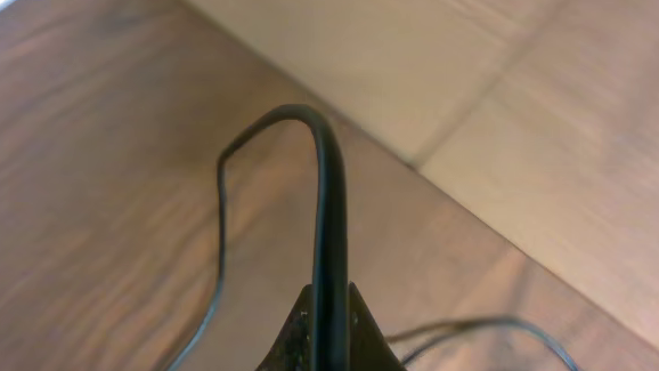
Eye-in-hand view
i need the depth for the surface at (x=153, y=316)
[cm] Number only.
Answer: 27.7
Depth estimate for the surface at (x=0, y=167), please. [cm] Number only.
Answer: 30.2
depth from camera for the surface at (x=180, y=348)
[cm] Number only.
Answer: 27.1
